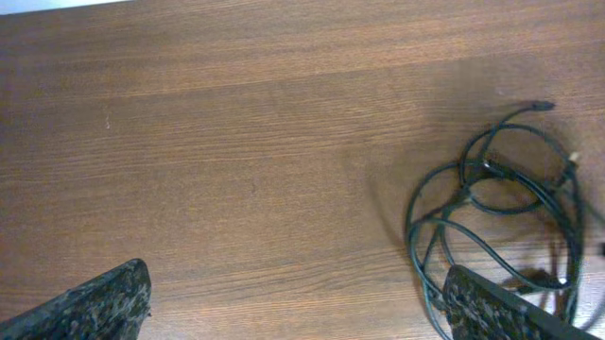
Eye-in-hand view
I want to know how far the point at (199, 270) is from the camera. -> Estimated at 37 cm.
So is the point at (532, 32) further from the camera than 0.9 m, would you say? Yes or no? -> No
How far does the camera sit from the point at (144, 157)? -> 40 cm.
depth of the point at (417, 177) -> It's about 38 cm away.
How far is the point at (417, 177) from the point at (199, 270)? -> I get 29 cm.
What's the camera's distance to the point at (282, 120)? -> Depth: 40 cm.
